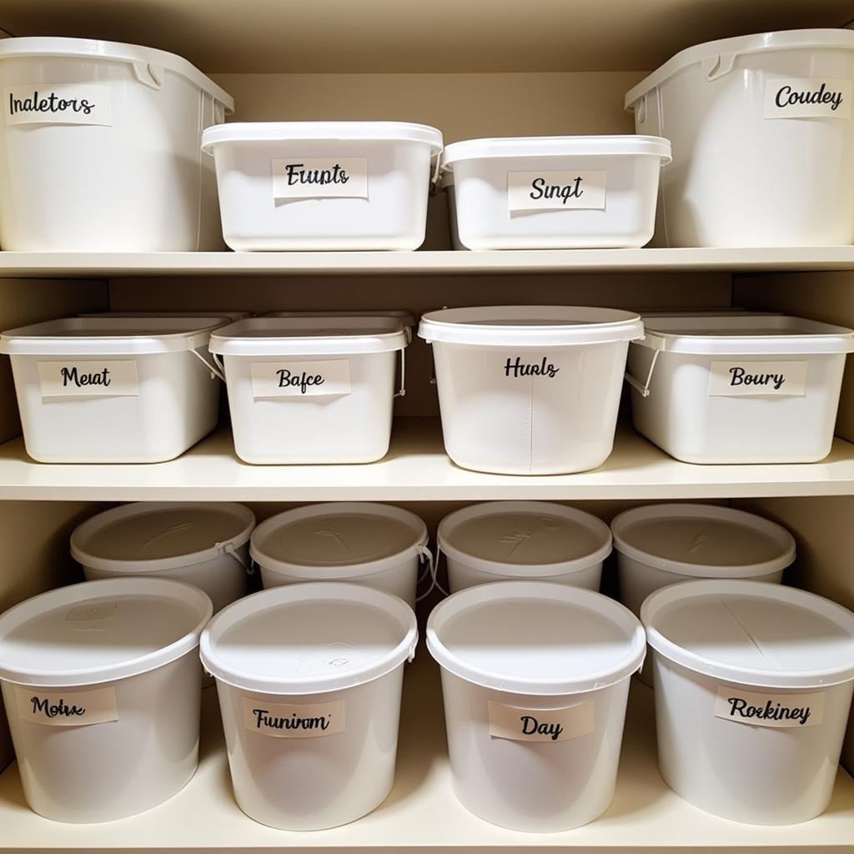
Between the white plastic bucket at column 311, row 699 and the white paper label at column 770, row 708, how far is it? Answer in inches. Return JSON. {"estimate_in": 17.3}
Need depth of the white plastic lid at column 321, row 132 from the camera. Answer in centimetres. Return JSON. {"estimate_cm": 95.8}
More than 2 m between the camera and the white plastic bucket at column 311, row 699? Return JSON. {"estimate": false}
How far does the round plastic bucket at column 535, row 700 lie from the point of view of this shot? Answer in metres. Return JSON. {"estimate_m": 0.968}
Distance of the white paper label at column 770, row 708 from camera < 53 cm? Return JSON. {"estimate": false}
